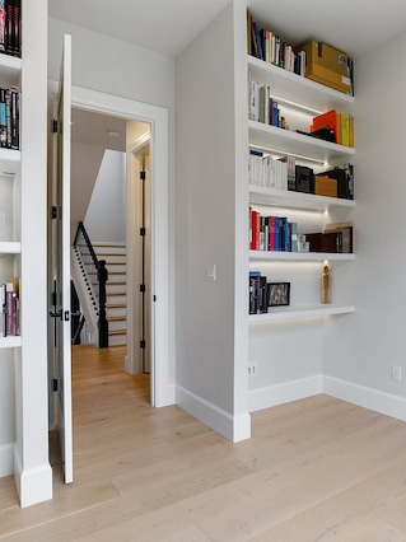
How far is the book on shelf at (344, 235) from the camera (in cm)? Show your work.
Opposite edges: (342, 221), (342, 253)
Physical size ≈ 27.5 cm
Size in the image = 253 - 221 = 32 px
Focal length ≈ 390 px
Depth = focal length * physical size / size in the image = 390 * 27.5 / 32 = 335.2 cm
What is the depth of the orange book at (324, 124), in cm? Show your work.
Opposite edges: (335, 110), (335, 142)
Physical size ≈ 28.2 cm
Size in the image = 142 - 110 = 32 px
Depth = focal length * physical size / size in the image = 390 * 28.2 / 32 = 343.7 cm
